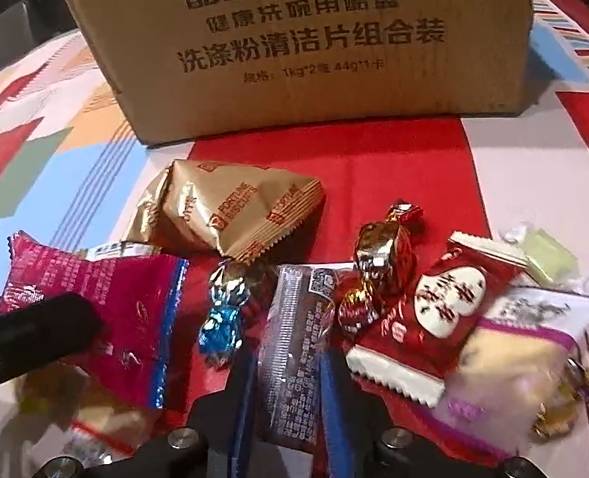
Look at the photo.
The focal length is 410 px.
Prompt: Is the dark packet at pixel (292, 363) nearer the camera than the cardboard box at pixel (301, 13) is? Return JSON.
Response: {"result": true}

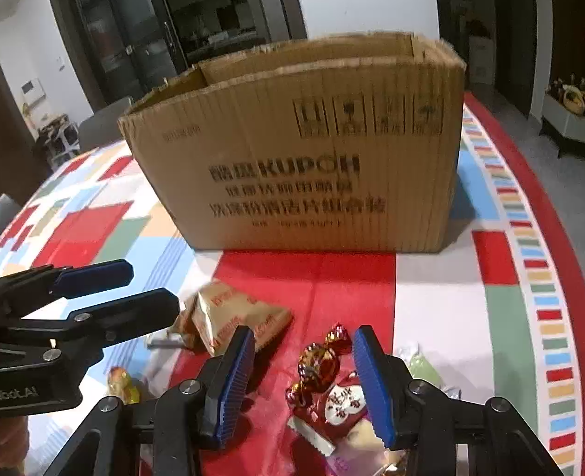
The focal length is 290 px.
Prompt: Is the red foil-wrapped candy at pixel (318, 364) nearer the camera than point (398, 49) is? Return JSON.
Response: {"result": true}

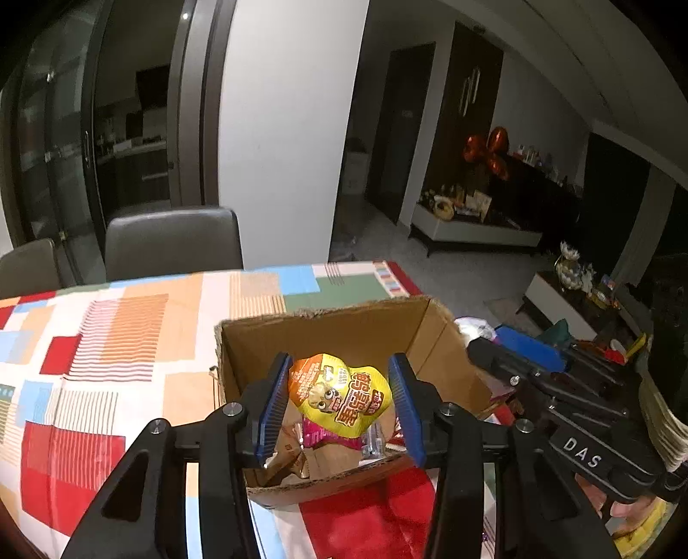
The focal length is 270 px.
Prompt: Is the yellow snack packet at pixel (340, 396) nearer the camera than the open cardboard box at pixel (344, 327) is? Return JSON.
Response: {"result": true}

